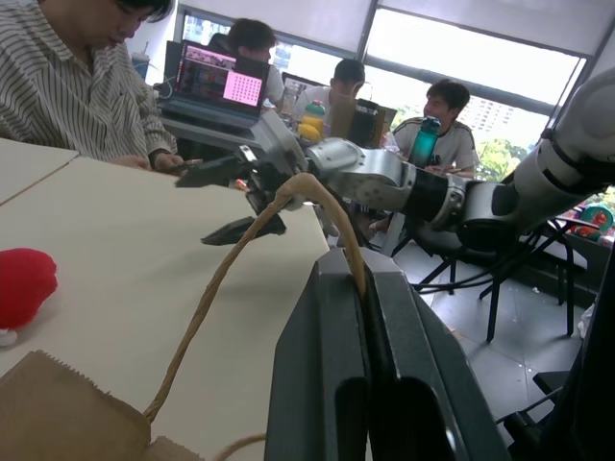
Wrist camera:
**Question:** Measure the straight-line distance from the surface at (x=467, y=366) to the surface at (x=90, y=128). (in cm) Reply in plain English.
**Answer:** distance from the surface at (x=467, y=366) to the surface at (x=90, y=128) is roughly 103.2 centimeters

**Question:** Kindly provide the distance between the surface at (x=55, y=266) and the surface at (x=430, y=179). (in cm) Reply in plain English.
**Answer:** Between the surface at (x=55, y=266) and the surface at (x=430, y=179), the distance is 39.9 centimeters.

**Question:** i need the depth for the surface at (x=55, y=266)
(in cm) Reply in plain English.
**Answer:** Relative to the camera, the surface at (x=55, y=266) sits at a depth of 33.4 centimeters.

